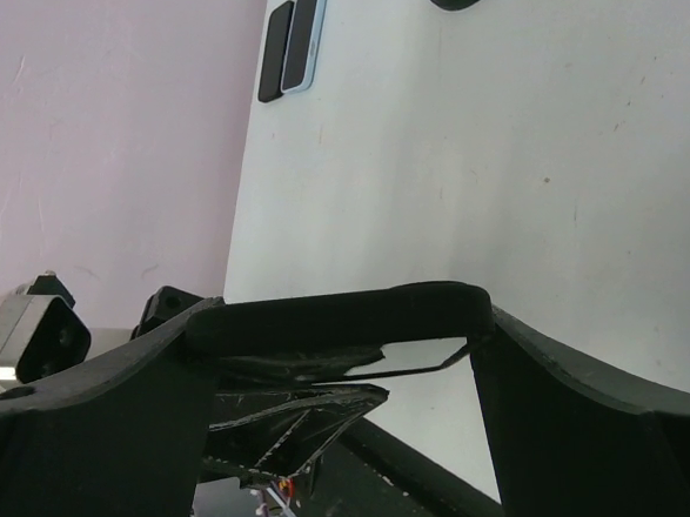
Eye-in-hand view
how much further back is the spot at column 93, row 300 compared to the spot at column 509, row 324
Use inches.
24.6 inches.

how much further back is the spot at column 356, row 217 compared to the spot at column 124, row 401
Use inches.
17.4 inches.

how much further back is the spot at column 227, row 249 compared to the spot at column 301, row 229
Use inches.
9.5 inches.

Is the spot at column 54, row 268 nearer than 20 inches to the camera or not?
Nope.

